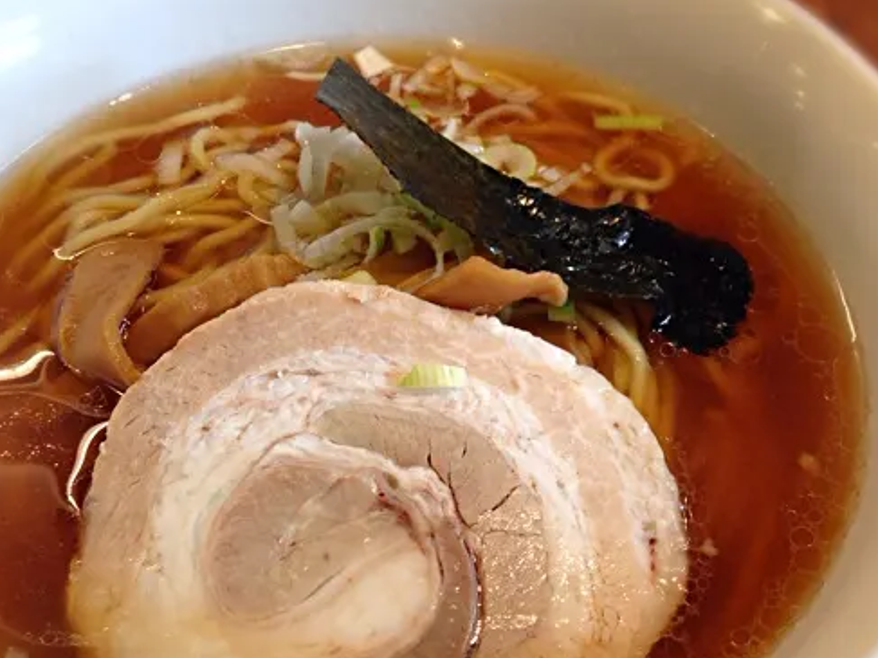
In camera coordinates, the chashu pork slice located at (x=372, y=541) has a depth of 0.371 meters.
